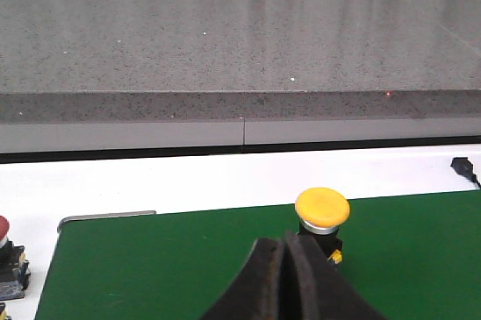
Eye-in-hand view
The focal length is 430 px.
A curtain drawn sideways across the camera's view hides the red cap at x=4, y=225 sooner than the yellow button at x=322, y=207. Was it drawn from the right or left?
left
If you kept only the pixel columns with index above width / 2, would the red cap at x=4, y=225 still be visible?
no
